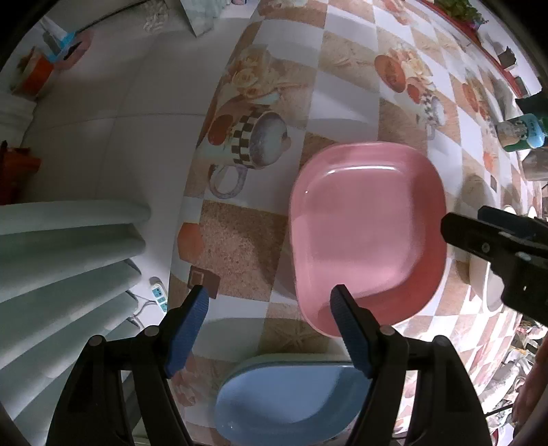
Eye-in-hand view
**Question:** Along the viewing direction, how far away is the spot at x=349, y=76? Use cm. Number only.
**Answer:** 13.4

**Question:** Of the two, the spot at x=324, y=145 and the spot at x=94, y=284, which is closest to the camera?
**Answer:** spot at x=324, y=145

**Question:** How far away from the viewer does the spot at x=247, y=313 sit? Use cm. Number only.
**Answer:** 14.9

**Question:** How far from the camera would you say the spot at x=204, y=265 is? Use cm. Number only.
**Answer:** 14.3

